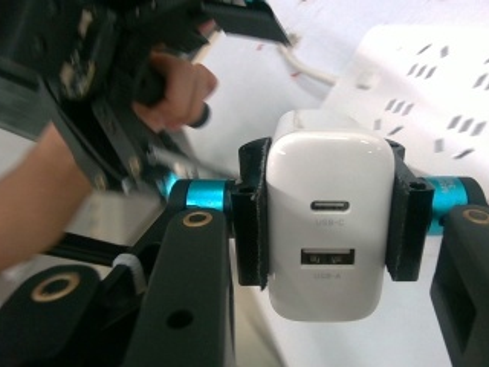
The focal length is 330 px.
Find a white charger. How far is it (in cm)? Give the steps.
Location: (330, 161)
Opposite edges: (269, 215), (388, 215)
Size in the image = 388 - 269 = 119 px
Real size ≈ 3.3 cm
Depth = focal length * real size / size in the image = 330 * 3.3 / 119 = 9.2 cm
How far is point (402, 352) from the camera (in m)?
0.17
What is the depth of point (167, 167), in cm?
15.4
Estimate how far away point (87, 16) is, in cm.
17.1
